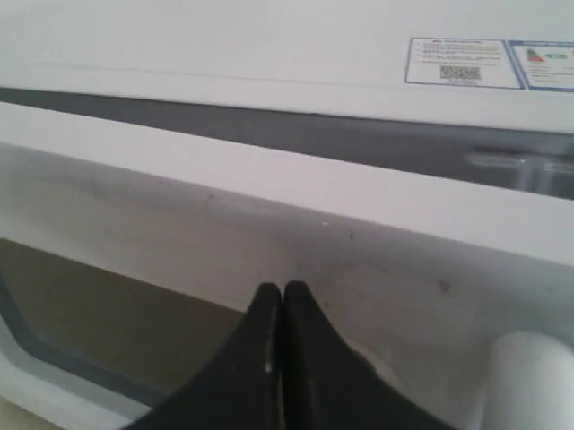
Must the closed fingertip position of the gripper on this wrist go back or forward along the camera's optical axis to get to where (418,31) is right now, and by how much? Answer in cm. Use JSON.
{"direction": "forward", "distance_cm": 12.3}

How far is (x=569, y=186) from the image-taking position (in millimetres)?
153

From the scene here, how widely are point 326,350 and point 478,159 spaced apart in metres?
0.109

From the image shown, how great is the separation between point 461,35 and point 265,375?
0.732ft

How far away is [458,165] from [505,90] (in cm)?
3.9

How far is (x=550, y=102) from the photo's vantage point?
164 mm

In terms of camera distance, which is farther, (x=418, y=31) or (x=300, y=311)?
(x=418, y=31)

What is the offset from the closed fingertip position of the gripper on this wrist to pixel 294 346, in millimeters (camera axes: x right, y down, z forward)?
(2, -2, -32)

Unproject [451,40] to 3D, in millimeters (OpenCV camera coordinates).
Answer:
(86, -81, 231)

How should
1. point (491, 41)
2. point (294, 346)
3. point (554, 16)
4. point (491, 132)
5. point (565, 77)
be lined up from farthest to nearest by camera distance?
point (554, 16), point (491, 41), point (565, 77), point (491, 132), point (294, 346)

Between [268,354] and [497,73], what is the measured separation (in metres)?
0.164

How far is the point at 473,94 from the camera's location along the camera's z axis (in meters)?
0.173

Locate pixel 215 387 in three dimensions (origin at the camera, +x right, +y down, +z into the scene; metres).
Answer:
(-0.011, 0.030, 0.069)

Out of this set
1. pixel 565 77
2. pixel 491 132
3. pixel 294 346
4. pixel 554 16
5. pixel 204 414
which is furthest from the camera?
pixel 554 16

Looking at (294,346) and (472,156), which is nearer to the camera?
(294,346)

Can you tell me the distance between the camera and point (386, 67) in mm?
202

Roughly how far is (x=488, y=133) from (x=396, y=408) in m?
0.119

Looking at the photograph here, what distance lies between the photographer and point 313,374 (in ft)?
0.244

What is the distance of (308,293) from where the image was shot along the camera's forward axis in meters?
0.107

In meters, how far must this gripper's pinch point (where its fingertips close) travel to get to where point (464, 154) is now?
0.092

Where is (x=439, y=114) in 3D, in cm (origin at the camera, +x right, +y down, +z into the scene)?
(5.6, -3.0, 16.2)

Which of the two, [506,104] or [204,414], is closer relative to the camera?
[204,414]

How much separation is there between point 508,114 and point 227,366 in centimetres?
13.5

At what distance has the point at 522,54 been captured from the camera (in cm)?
20.7

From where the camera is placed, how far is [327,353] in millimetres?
81

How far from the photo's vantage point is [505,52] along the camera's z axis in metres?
0.211
